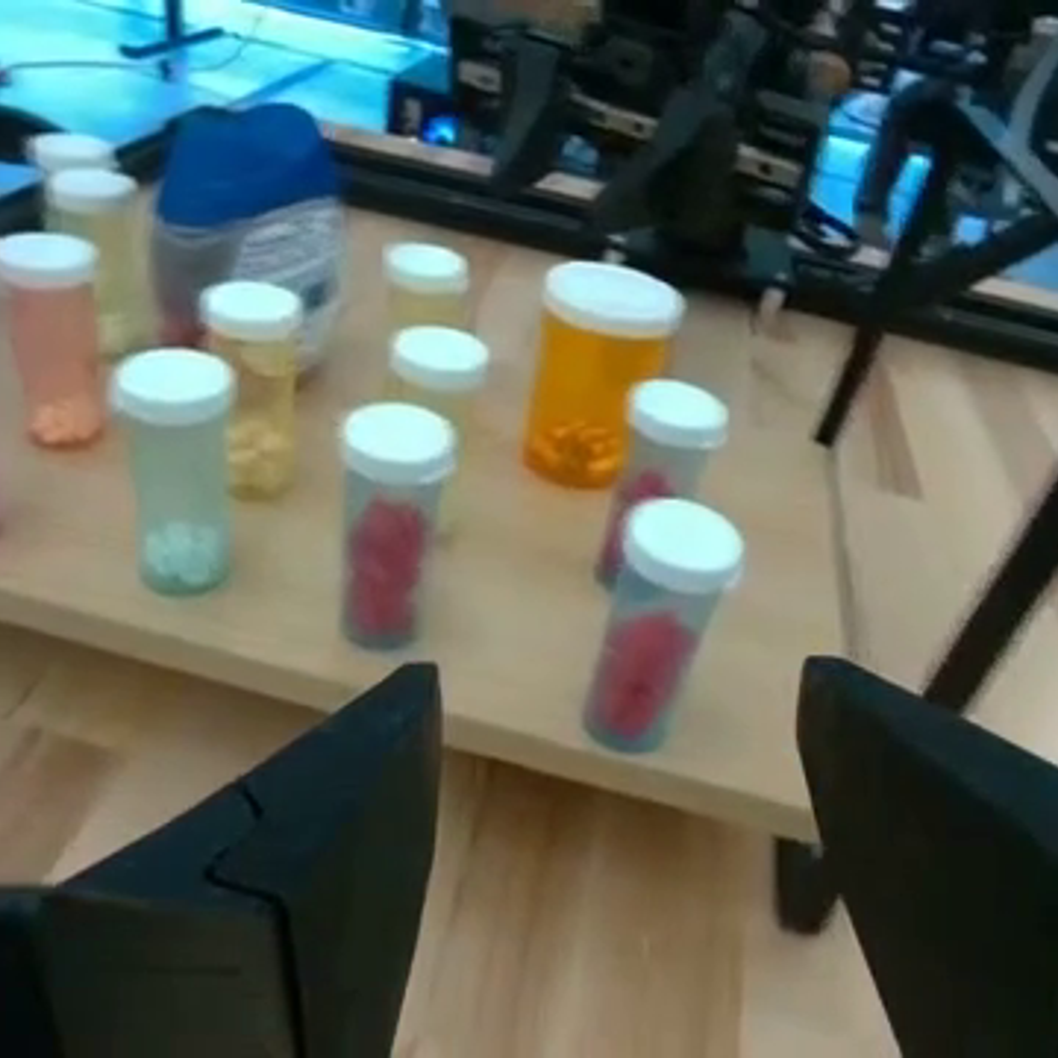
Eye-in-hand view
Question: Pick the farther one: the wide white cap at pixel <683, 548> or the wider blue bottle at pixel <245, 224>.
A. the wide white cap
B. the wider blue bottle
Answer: B

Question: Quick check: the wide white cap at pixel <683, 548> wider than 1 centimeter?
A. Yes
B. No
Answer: A

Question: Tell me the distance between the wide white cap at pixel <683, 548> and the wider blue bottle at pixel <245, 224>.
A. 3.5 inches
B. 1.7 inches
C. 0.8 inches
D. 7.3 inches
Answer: D

